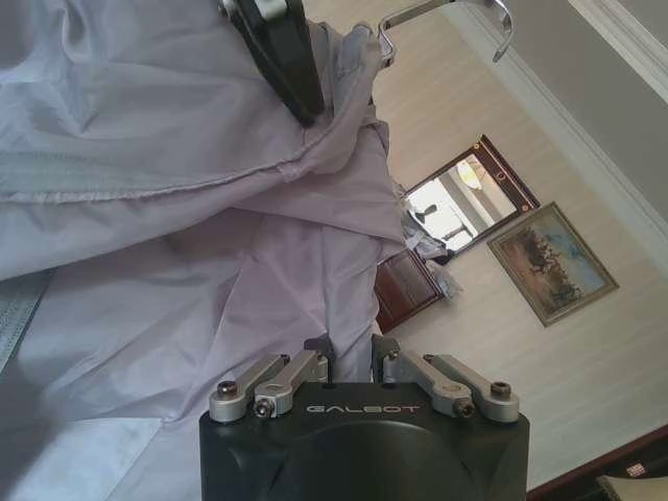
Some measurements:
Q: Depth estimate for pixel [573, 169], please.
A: about 129.7 in
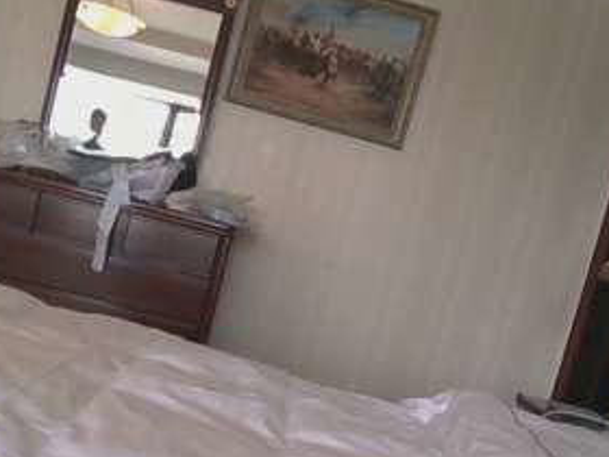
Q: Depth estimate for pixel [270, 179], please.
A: about 151.8 in
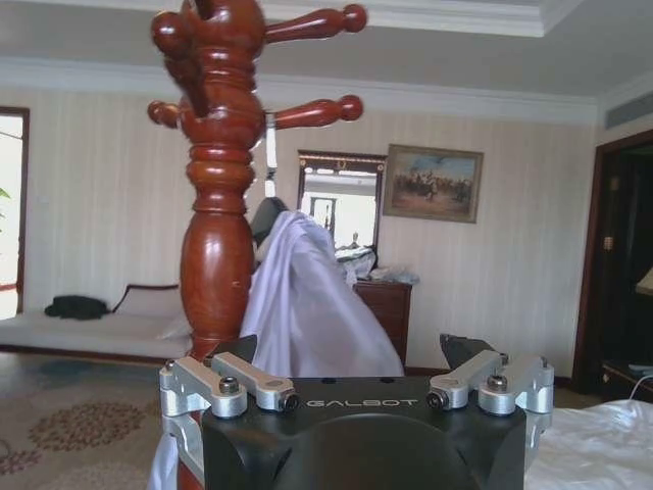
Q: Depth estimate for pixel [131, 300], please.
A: about 136.1 in
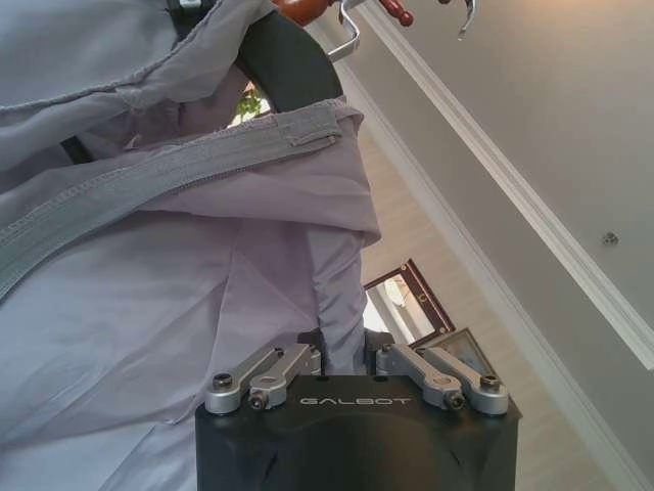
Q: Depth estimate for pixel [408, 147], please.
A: about 165.2 in
